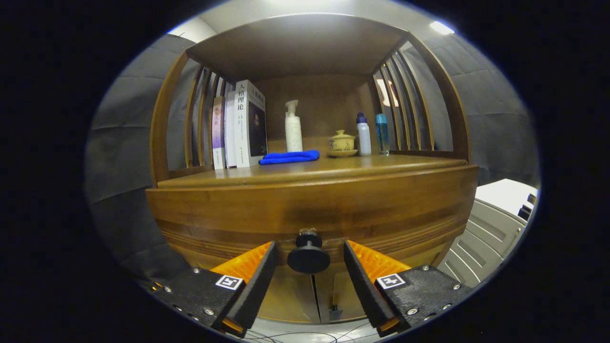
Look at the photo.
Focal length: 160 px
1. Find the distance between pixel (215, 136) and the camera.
35 cm
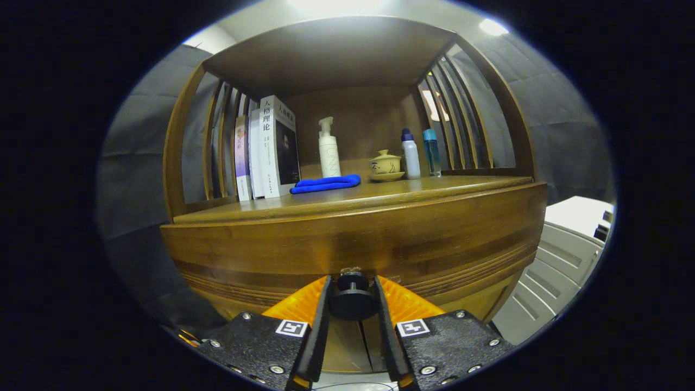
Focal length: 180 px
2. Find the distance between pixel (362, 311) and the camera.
11 cm
